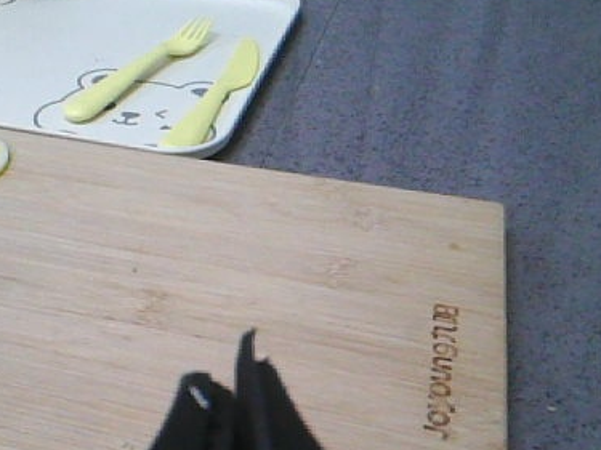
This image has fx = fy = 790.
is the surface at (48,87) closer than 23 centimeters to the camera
no

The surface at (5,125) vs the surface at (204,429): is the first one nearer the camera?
no

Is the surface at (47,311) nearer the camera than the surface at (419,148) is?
yes

